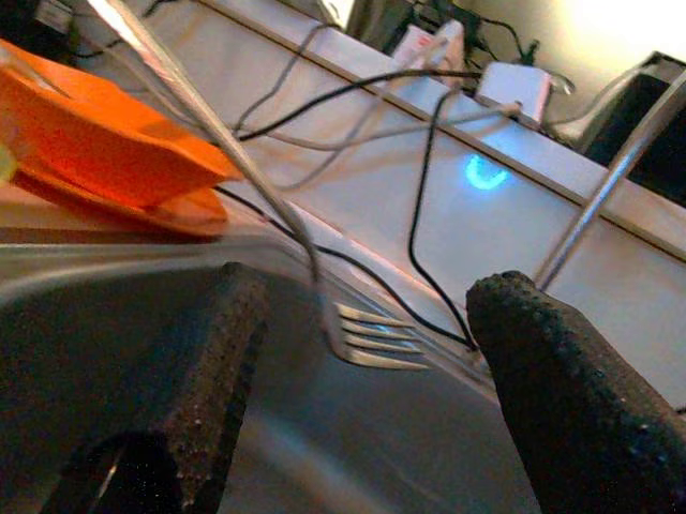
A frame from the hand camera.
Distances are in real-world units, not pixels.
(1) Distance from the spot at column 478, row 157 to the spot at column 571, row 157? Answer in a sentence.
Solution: It comes to 9.2 cm.
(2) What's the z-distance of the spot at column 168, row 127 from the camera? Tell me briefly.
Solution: Estimated at 40.4 cm.
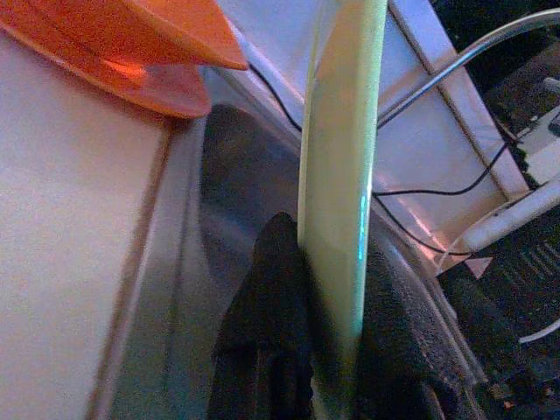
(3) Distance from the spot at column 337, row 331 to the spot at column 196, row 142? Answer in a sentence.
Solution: It comes to 22.2 cm.
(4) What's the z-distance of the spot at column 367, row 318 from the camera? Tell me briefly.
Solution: Estimated at 6.1 cm.
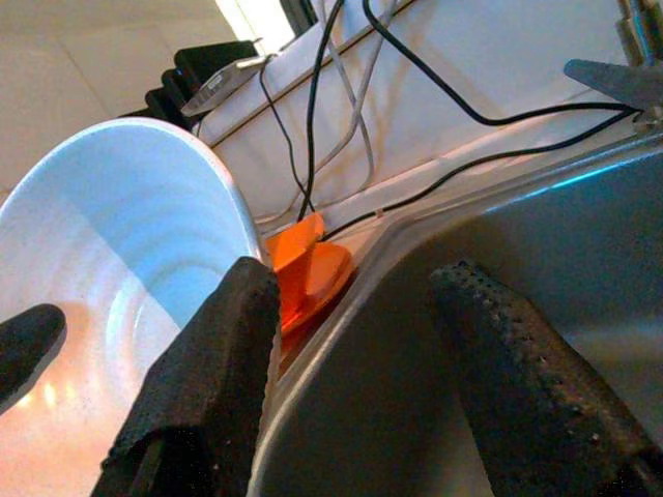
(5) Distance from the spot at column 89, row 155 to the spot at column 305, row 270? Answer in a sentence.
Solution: It comes to 21.5 cm.
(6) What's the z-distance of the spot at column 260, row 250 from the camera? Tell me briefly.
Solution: Estimated at 11.7 cm.
